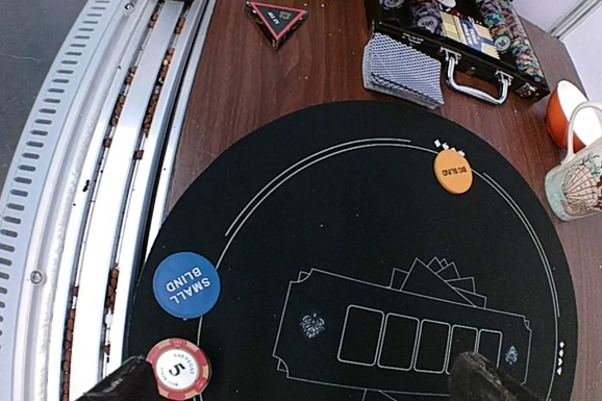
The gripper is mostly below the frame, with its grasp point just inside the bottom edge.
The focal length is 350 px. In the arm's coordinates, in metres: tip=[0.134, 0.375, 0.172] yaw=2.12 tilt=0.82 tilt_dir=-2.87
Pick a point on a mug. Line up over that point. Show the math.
Mug: at (586, 184)
Spot straight below the gripper: (242, 348)
Error right in the image ≈ 0.375 m
Error up in the image ≈ 0.136 m
Image right, in the arm's axes = (cos(yaw), sin(yaw)) = (cos(2.12), sin(2.12)) = (-0.522, 0.853)
Image up, in the arm's axes = (-sin(yaw), cos(yaw)) = (-0.853, -0.522)
Move = error right · image right + error up · image up = 0.375 · (-0.522, 0.853) + 0.136 · (-0.853, -0.522) = (-0.312, 0.249) m
Goal = tip + move = (0.134, 0.375) + (-0.312, 0.249) = (-0.178, 0.624) m
Distance to move = √((-0.312)² + 0.249²) = 0.399 m
Lined up before moving (within 0.02 m)? 0.399 ≥ 0.02, so no
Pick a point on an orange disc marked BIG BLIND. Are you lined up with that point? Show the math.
Orange disc marked BIG BLIND: at (452, 168)
Spot straight below the gripper: (242, 348)
Error right in the image ≈ 0.206 m
Error up in the image ≈ 0.162 m
Image right, in the arm's axes = (cos(yaw), sin(yaw)) = (cos(2.12), sin(2.12)) = (-0.522, 0.853)
Image up, in the arm's axes = (-sin(yaw), cos(yaw)) = (-0.853, -0.522)
Move = error right · image right + error up · image up = 0.206 · (-0.522, 0.853) + 0.162 · (-0.853, -0.522) = (-0.246, 0.091) m
Goal = tip + move = (0.134, 0.375) + (-0.246, 0.091) = (-0.112, 0.466) m
Distance to move = √((-0.246)² + 0.091²) = 0.262 m
Lined up (within 0.02 m)? 0.262 ≥ 0.02, so no
